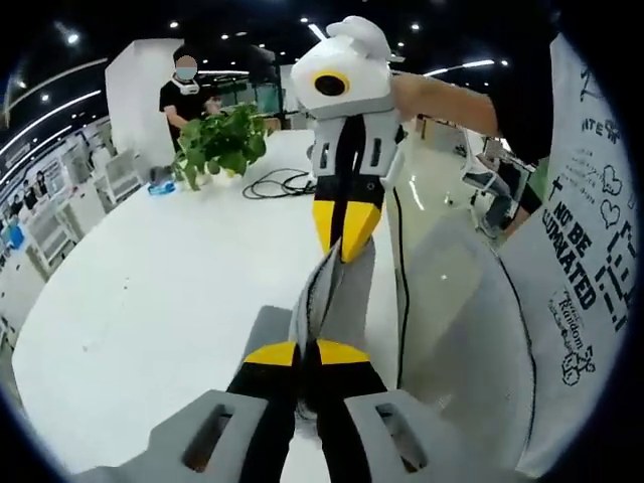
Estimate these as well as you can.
Need to know how much deeper the surface at <337, 218> is than the towel located at <324, 303>. Use mm. A rough figure will do.

33 mm

Need to know how much deeper the surface at <191, 183> is than the table located at <151, 292>. Use mm. A rough figure will do.

275 mm

Need to know how much deeper the surface at <236, 178> is than the surface at <351, 119>. Use mm. A rough figure will do.

622 mm

Need to know how much deeper the surface at <268, 114> is than the surface at <415, 291>. Use mm. A rough figure will do.

1276 mm

How much distance lies between the surface at <236, 178> and the table located at <151, 292>, point to point? Use mm. A rough figure will do.

568 mm

What is the depth value of the surface at <166, 352>? Use mm. A rough figure will do.

265 mm

I'd like to know the distance between the towel located at <324, 303> and the surface at <166, 352>. Use mm. A rough figure will do.

327 mm

